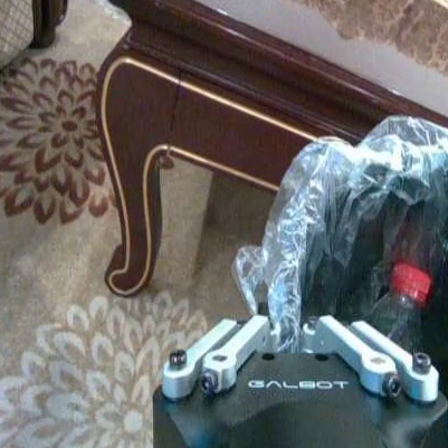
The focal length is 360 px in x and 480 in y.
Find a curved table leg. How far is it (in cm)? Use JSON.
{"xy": [137, 89], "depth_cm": 54.7}
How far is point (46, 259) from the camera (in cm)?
74.9
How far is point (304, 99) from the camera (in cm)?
54.6
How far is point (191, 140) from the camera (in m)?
0.58
